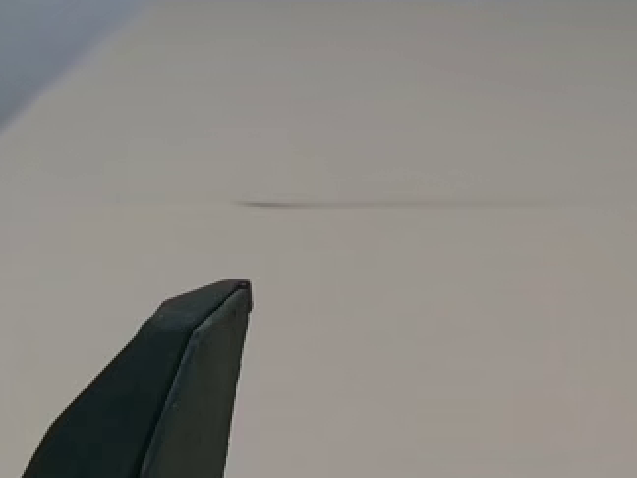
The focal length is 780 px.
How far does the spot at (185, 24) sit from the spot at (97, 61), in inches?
About 5.6 inches.
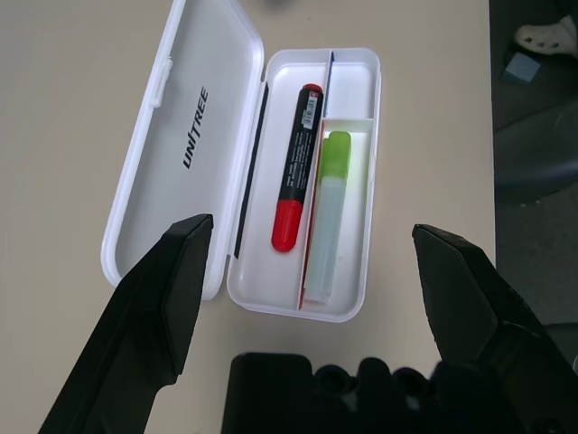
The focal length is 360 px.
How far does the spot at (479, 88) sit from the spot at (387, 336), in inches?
About 7.2 inches.
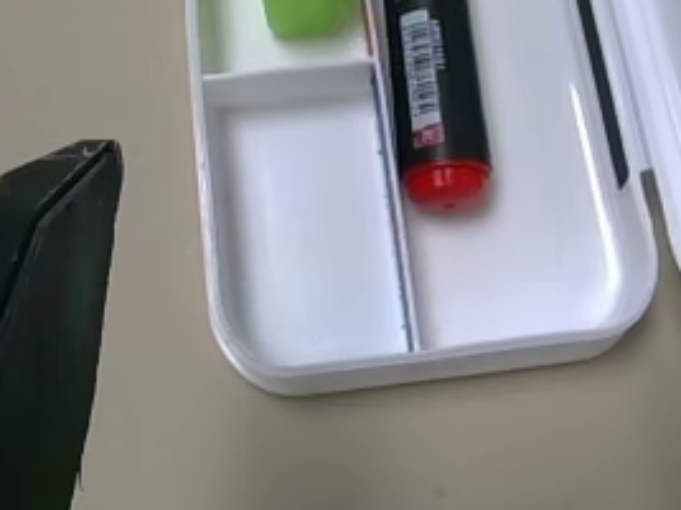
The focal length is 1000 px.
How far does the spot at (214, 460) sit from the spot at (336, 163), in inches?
About 2.5 inches.
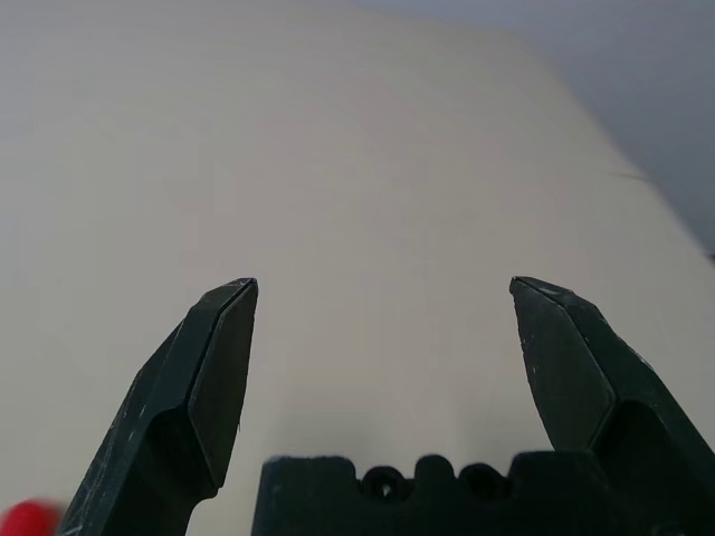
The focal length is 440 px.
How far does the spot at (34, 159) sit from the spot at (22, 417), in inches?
About 9.1 inches.
